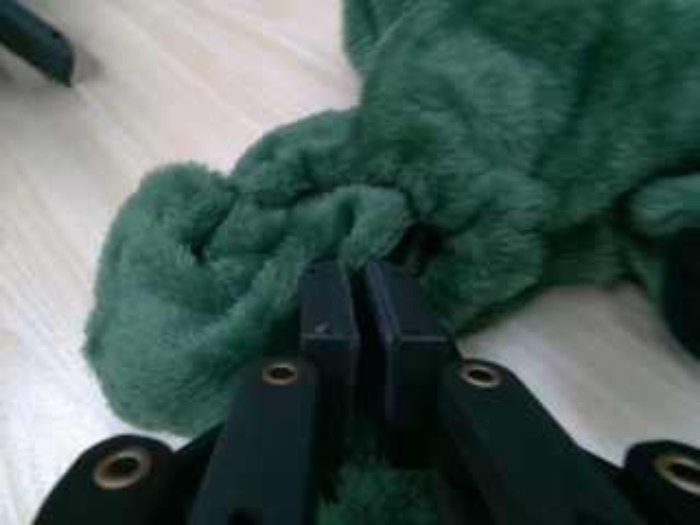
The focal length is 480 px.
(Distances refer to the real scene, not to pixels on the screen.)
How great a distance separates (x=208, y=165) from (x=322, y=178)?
0.079m

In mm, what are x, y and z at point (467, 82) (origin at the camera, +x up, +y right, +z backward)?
(35, 22, -94)

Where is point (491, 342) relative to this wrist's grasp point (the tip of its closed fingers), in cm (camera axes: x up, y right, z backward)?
(-1.5, 3.9, -1.8)

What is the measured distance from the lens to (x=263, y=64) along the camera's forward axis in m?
0.200

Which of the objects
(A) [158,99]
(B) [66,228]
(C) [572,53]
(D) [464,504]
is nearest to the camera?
(D) [464,504]

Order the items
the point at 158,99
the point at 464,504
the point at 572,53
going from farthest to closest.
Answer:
the point at 158,99 > the point at 572,53 > the point at 464,504

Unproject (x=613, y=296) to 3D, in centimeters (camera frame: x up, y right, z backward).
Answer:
(-1.0, 7.4, -14.1)

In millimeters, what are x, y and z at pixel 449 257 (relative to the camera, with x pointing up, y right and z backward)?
(1, 21, -103)

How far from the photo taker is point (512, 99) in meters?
0.092

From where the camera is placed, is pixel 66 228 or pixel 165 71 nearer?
pixel 66 228

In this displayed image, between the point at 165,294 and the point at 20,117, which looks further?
the point at 20,117

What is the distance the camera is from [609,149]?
8.8 cm

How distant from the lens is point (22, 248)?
162 mm

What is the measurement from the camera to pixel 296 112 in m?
0.184

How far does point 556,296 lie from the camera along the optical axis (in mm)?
141

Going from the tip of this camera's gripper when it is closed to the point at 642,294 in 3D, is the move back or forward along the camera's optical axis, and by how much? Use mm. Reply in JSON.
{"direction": "forward", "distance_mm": 28}

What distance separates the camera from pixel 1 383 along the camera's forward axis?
13.8cm

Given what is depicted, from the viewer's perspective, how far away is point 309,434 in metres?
0.056

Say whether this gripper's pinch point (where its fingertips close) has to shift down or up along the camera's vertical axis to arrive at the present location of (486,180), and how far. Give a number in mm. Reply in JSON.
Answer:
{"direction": "up", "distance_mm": 22}

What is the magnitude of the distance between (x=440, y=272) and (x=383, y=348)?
3.4 centimetres

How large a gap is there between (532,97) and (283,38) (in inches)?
5.86

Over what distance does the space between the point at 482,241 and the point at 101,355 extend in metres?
0.086

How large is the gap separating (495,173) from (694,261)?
0.035 meters

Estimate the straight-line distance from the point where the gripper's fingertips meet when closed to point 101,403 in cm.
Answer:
8.2

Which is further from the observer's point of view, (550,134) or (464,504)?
(550,134)

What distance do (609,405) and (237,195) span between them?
108 millimetres

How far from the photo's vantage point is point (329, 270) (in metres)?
0.097
